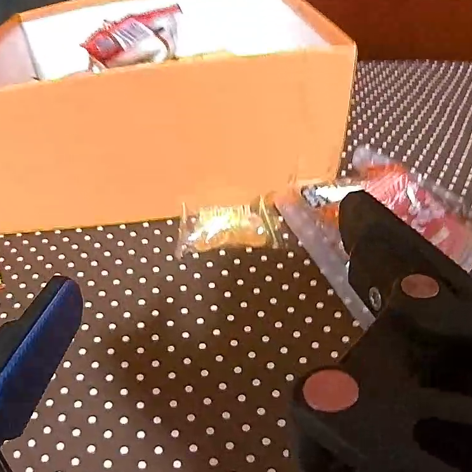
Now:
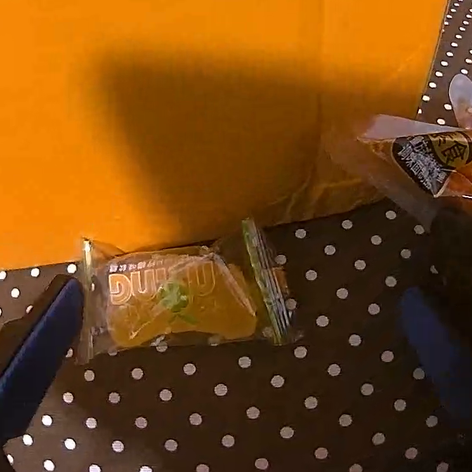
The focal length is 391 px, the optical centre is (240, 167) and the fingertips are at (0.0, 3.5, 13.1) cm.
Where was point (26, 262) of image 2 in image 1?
[140, 218]
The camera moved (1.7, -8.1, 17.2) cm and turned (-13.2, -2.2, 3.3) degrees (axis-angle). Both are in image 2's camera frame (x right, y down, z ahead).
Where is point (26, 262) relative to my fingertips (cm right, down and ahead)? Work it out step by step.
Same point in image 1: (140, 218)
Lens distortion: too large to triangulate
Depth ≈ 13.5 cm
Right of the camera ≈ -8.5 cm
Down from the camera ≈ 3.8 cm
Offset = (right, down, depth) - fingertips = (-8.5, 3.8, 13.5) - (0.0, 3.5, 13.1) = (-8.5, 0.3, 0.4) cm
If I closed now, would that point be between the fingertips? no
